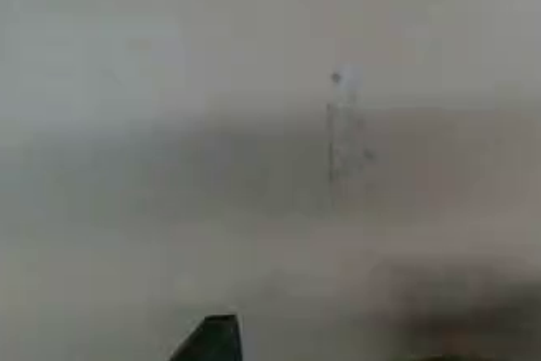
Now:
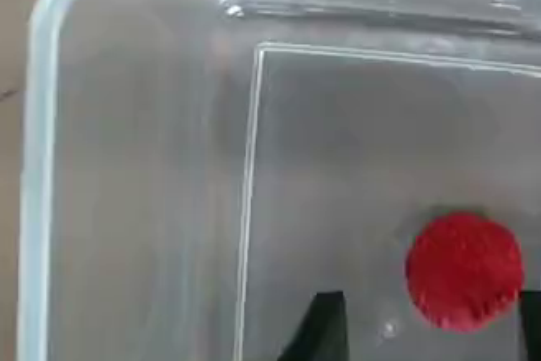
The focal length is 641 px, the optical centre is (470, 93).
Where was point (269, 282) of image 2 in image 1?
out of view
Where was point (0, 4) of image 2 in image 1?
out of view
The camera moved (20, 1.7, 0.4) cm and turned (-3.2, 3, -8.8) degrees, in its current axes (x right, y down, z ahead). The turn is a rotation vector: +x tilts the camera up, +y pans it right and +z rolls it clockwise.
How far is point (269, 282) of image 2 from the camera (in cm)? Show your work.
In image 1: out of view, so can't triangulate
Depth by eye ≈ 18.5 cm
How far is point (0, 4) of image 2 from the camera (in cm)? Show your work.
In image 1: out of view, so can't triangulate
Depth by eye ≈ 17.8 cm
